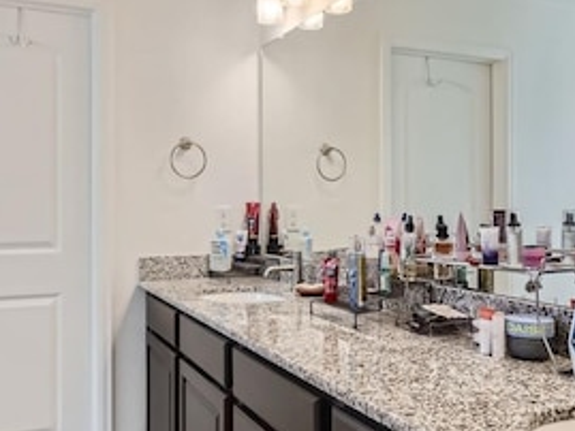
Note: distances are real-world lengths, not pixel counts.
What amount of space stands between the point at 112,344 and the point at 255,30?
4.93 feet

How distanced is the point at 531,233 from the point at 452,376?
0.54m

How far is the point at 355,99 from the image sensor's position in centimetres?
232

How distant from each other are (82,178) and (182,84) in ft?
1.92

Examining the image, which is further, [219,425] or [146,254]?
[146,254]

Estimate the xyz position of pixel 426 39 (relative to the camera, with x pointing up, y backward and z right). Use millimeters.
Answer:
(551, -1978, 431)

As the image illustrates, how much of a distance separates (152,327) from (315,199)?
82 cm

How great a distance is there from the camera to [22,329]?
8.29 feet

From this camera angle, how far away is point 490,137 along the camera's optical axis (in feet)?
5.78

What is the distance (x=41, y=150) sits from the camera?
2533mm

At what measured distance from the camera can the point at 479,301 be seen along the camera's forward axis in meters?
1.67

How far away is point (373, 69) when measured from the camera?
7.27ft

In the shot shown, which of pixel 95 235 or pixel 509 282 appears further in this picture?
pixel 95 235

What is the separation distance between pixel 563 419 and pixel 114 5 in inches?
89.8

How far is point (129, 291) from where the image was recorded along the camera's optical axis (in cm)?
262

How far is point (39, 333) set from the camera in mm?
2557

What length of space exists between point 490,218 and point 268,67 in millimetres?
1430

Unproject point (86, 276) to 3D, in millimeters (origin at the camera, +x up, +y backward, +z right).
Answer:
(-254, -2620, -842)

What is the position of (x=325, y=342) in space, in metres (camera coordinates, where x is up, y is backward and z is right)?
(-0.30, -1.52, 0.09)

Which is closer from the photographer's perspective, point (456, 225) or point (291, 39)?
point (456, 225)

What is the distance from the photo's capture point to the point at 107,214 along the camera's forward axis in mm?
2558
